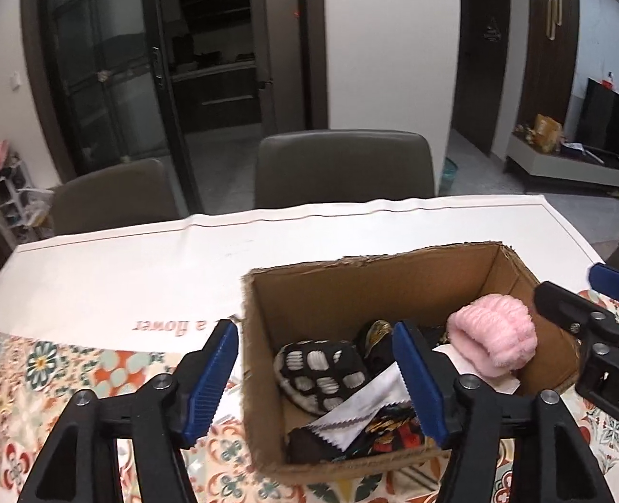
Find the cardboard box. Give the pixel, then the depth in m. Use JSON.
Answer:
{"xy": [366, 278], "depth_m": 0.238}

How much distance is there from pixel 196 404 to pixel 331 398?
0.193 metres

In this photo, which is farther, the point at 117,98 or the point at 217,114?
the point at 217,114

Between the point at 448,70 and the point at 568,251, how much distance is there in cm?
102.4

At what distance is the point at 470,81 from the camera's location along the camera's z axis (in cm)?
244.1

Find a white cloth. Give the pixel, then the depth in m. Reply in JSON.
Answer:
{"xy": [361, 411], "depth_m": 0.227}

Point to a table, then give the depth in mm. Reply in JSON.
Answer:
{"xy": [127, 278], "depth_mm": 439}

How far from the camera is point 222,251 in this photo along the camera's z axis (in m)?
0.477

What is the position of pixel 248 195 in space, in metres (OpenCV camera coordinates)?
(-0.421, -0.385, 1.969)

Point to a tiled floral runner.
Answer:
(55, 368)

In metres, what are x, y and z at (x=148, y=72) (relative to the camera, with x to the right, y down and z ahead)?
(-0.777, -0.854, 1.066)

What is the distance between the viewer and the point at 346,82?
109.4 cm

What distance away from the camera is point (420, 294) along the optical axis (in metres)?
0.259

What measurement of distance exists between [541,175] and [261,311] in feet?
8.259

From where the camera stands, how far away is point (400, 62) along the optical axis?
3.358 ft

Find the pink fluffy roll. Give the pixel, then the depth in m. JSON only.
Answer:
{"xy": [493, 342], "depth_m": 0.193}

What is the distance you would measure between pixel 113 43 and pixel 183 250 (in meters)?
1.323

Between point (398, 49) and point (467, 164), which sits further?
point (467, 164)

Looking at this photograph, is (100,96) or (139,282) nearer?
(139,282)

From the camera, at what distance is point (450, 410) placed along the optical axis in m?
0.067

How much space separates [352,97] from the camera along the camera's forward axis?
114.2 centimetres

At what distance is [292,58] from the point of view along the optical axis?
115.5 centimetres

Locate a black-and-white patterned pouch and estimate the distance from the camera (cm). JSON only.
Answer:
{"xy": [319, 371], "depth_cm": 23.3}
